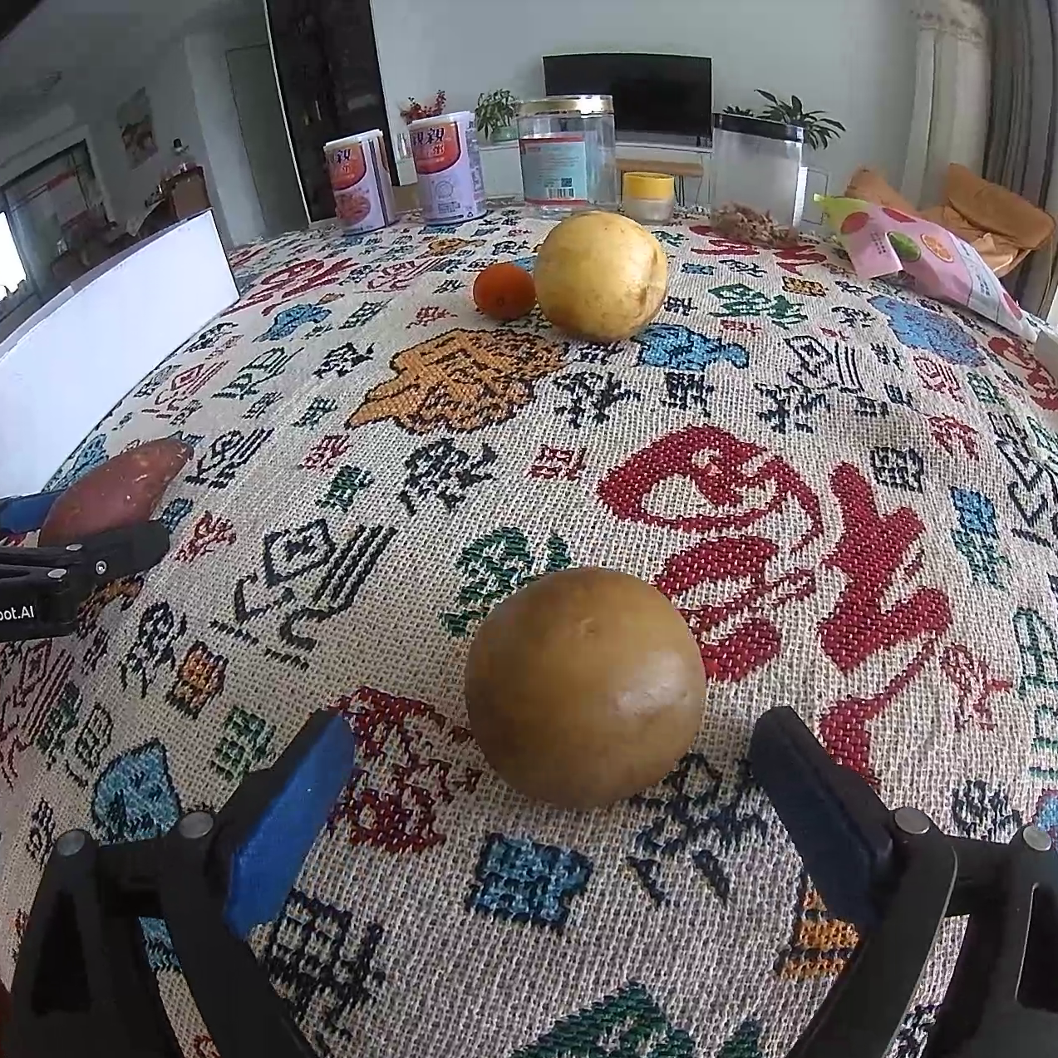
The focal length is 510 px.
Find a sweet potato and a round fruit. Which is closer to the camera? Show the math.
Sweet potato: at (114, 497), depth ≈ 15.1 cm
Round fruit: at (584, 673), depth ≈ 8.3 cm
Comparison: 8.3 < 15.1
Closer to the camera: round fruit
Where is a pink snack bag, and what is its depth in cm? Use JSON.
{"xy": [880, 238], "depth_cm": 26.3}
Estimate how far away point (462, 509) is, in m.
0.163
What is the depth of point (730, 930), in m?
0.084
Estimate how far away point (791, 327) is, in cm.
23.2
